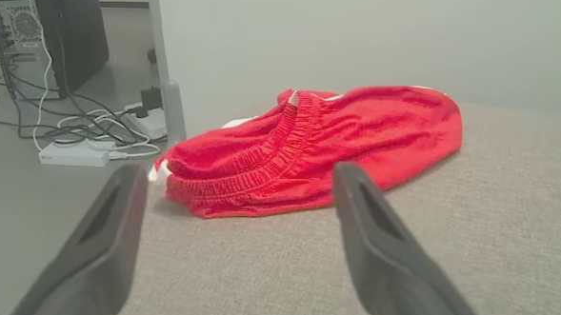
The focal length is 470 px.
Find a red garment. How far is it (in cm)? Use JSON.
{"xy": [250, 169], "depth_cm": 36.9}
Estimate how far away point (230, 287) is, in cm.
29.1
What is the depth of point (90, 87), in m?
1.844
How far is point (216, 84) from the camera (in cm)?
100.7
